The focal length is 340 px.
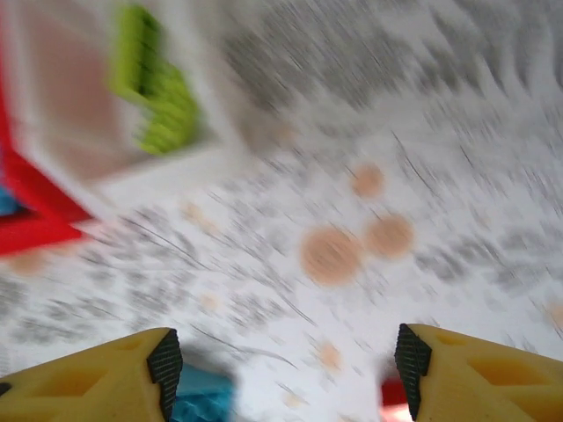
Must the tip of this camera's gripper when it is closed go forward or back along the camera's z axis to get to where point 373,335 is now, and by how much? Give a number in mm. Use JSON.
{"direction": "forward", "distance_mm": 128}

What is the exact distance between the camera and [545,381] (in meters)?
0.061

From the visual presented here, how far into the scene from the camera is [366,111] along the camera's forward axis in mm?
228

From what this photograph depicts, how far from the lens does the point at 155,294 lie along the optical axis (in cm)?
26.1

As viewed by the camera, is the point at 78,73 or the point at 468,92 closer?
the point at 468,92

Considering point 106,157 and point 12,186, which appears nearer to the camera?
point 12,186

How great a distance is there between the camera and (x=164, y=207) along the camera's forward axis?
26.2cm

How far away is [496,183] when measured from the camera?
208 mm

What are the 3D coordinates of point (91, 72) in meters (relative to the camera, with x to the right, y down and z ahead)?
(-0.144, -0.103, 0.254)

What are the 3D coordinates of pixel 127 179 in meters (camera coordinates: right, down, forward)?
(-0.100, -0.020, 0.218)

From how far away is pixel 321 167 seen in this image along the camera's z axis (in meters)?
0.234

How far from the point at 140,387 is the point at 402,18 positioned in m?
0.250

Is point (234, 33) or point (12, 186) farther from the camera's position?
point (234, 33)

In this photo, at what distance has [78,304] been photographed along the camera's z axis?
0.910 feet

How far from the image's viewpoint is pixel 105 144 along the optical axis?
0.250m

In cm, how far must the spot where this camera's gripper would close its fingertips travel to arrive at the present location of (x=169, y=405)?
3.4

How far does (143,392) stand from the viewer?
0.235 ft

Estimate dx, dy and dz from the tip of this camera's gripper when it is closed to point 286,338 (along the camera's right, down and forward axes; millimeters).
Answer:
(0, 52, 142)

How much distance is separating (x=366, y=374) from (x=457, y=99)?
0.609ft

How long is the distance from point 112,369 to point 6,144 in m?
0.200

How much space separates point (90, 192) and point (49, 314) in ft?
0.447

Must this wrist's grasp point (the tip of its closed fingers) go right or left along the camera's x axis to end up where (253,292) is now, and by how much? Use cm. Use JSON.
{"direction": "left", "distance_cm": 2.3}

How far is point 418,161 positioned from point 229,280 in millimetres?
152

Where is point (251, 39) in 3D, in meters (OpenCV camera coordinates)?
(-0.024, -0.126, 0.250)

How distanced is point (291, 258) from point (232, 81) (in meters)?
0.136
